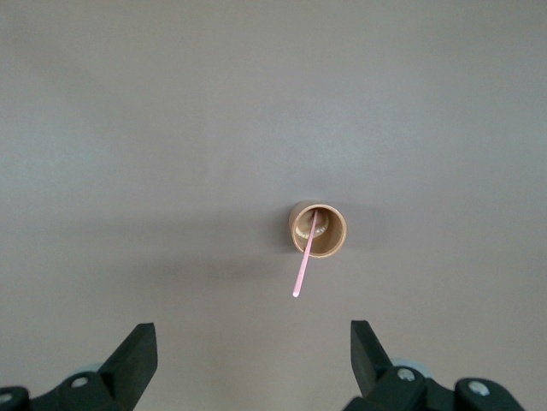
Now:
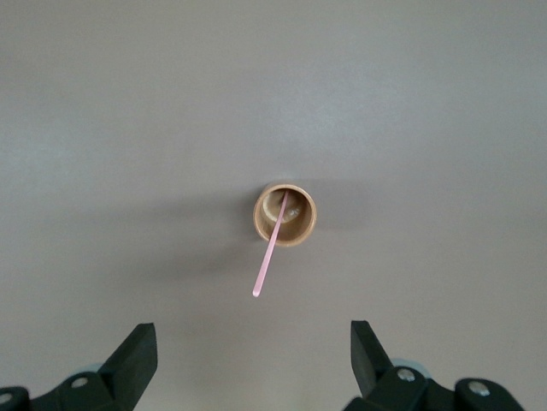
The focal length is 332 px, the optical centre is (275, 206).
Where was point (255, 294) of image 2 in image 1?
[295, 294]
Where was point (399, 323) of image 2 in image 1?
[405, 339]
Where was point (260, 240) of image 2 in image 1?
[287, 252]
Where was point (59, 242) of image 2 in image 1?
[102, 240]
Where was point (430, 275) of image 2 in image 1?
[435, 296]
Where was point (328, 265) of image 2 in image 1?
[345, 280]
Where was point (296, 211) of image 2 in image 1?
[321, 229]
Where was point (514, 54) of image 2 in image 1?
[517, 110]
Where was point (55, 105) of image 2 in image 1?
[116, 117]
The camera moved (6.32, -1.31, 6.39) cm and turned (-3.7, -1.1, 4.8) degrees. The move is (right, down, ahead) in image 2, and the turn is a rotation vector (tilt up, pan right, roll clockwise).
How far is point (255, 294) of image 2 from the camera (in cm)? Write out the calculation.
In image 1: (295, 294)
Lens distortion: small
Corrected for the turn = (295, 294) rotated by (3.7, 1.1, -4.8) degrees = (307, 269)
Disparity in x = 307 - 255 = 52 px
Pixels from centre = 307 - 275 = 32 px
Depth = (focal length * move right - pixels from centre * move ahead) / disparity = (332 * 6.32 - 32 * 6.39) / 52 = (2098.24 - 204.48) / 52 = 1893.76 / 52 = 36.4 cm
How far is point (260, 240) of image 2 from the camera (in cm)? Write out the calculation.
In image 1: (287, 252)
Lens distortion: small
Corrected for the turn = (287, 252) rotated by (3.7, 1.1, -4.8) degrees = (296, 229)
Disparity in x = 296 - 260 = 36 px
Pixels from centre = 296 - 275 = 21 px
Depth = (focal length * move right - pixels from centre * move ahead) / disparity = (332 * 6.32 - 21 * 6.39) / 36 = (2098.24 - 134.19) / 36 = 1964.05 / 36 = 54.6 cm
